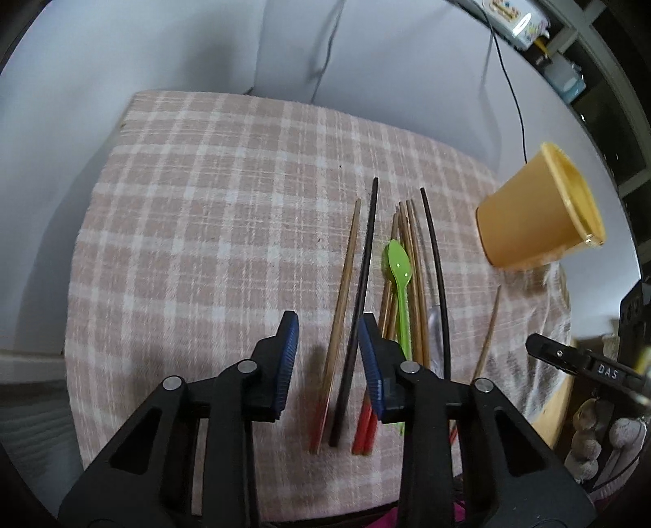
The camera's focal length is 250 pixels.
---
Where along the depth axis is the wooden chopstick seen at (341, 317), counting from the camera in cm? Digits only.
18.8
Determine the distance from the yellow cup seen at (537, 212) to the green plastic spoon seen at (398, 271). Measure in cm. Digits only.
15.7
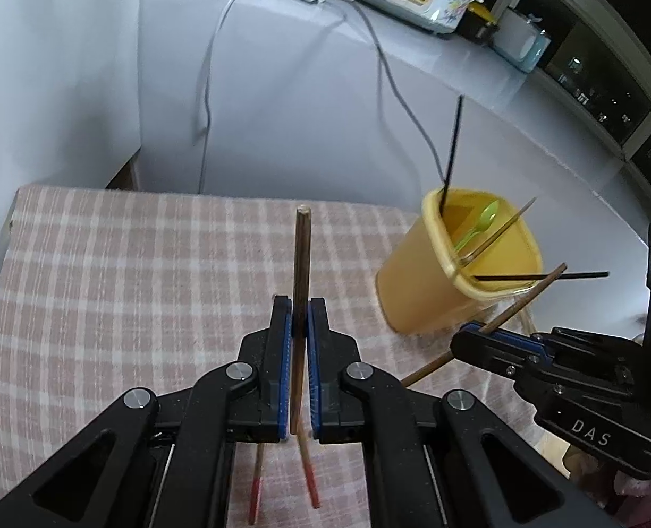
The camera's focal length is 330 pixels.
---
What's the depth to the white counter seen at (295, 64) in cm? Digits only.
35.3
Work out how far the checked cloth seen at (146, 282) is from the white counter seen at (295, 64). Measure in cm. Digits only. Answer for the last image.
31.0
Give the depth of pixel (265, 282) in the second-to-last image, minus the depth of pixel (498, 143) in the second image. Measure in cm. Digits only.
-19.4
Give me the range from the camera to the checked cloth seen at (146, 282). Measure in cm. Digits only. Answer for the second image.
28.2
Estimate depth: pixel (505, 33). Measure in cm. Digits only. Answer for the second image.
64.2
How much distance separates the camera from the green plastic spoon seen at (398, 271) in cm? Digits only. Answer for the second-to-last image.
20.4
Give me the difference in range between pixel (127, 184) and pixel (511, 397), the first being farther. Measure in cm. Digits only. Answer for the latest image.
21.0
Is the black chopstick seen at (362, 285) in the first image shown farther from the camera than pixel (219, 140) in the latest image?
No
